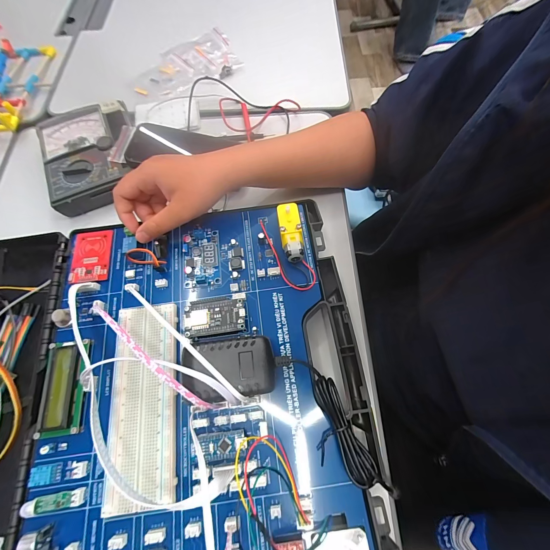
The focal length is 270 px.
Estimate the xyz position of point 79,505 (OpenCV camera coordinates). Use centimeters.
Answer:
(-15.5, 18.3, 21.8)

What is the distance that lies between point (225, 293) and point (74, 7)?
82.0 centimetres

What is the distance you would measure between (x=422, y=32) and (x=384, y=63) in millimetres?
244

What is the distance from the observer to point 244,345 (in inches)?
9.21

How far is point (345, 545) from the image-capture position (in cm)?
21.0

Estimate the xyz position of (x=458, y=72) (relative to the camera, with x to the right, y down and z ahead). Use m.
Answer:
(0.140, -0.154, 0.209)

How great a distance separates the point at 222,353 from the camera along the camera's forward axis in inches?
8.99

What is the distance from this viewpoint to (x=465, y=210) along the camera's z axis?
0.639ft

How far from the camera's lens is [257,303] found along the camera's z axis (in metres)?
0.282

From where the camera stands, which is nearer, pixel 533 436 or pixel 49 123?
pixel 533 436

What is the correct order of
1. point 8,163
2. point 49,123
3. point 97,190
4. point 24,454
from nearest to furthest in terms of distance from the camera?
point 24,454 → point 97,190 → point 49,123 → point 8,163

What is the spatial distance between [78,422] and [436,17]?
1.583 metres

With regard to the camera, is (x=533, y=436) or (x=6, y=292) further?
(x=6, y=292)

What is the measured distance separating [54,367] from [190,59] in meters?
0.506

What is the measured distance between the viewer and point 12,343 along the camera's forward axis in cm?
29.0

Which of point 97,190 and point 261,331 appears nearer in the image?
point 261,331

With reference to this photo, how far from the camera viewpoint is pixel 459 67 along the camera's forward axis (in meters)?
0.209

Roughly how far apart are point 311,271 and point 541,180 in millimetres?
183

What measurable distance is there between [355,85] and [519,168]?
134.6cm

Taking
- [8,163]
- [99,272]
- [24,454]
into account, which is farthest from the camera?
[8,163]

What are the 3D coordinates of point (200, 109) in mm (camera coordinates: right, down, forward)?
(-118, -261, 434)

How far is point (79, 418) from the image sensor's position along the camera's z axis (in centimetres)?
24.0

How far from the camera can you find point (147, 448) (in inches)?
8.92
